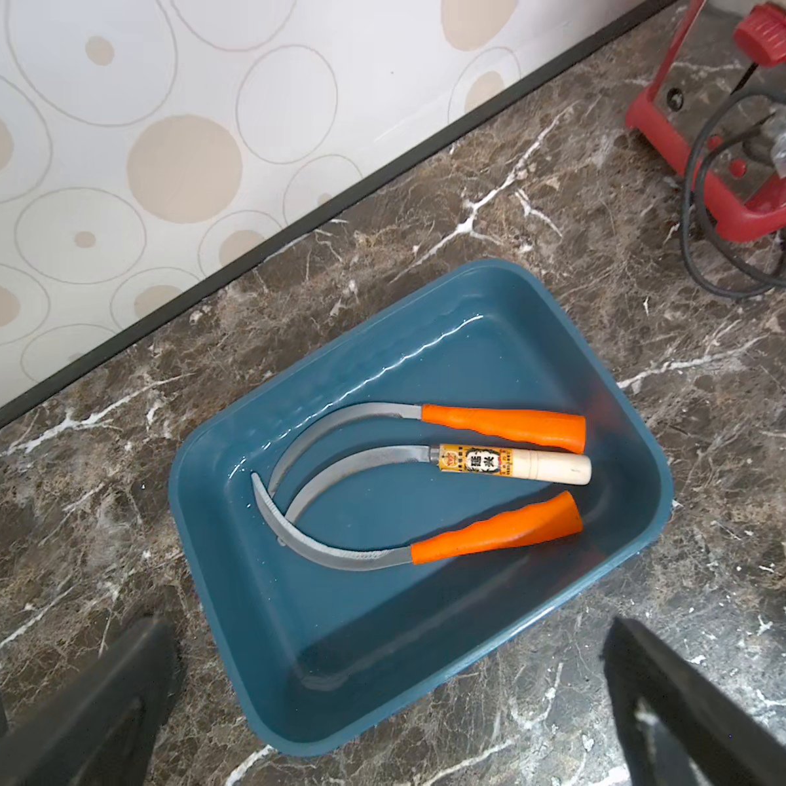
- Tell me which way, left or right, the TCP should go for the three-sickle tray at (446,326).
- right
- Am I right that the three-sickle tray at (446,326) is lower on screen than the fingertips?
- no
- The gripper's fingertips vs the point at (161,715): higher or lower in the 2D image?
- higher
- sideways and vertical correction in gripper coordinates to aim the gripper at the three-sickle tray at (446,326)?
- right 5.5 centimeters and down 5.2 centimeters
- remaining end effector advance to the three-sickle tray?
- 34.5 centimeters
